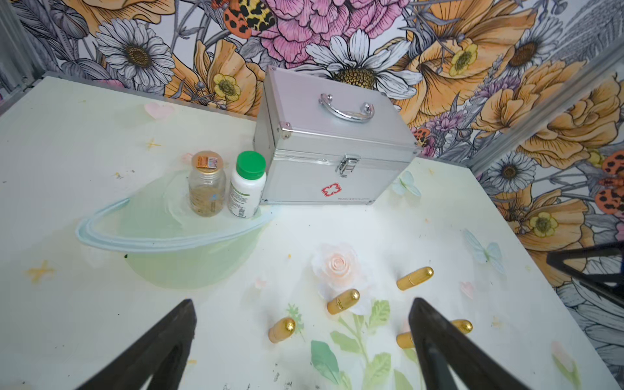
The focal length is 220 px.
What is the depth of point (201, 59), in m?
0.45
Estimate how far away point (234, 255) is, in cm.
33.1
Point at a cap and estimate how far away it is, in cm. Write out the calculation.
Position in the image: (250, 161)
Endpoints: (236, 163), (265, 167)
Span in pixels = √((265 - 236)² + (167 - 163)²) = 29 px
Actual span ≈ 3.9 cm
Depth = focal length · actual span / span in pixels = 220 · 3.9 / 29 = 29.6 cm
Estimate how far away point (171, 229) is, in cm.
32.3
